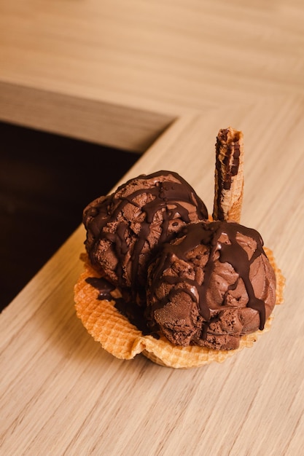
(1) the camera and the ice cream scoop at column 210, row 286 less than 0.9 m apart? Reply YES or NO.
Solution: YES
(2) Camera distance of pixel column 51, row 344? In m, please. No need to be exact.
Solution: about 0.49 m
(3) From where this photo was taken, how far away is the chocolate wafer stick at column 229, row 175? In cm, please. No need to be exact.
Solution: about 43 cm
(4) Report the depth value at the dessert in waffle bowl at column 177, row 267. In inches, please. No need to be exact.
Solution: about 16 in
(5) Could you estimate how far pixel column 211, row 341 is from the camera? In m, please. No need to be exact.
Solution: about 0.42 m
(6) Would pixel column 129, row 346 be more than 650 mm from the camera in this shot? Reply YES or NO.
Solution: NO
